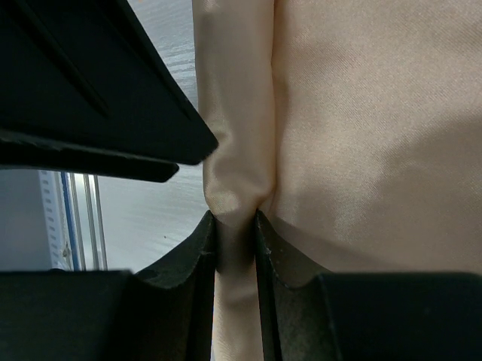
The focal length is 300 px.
For the fingers to line up with the cloth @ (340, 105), the hand should shift 43mm right.
Counting only the direction the gripper points, the cloth is ahead of the jaw tips by 19mm.
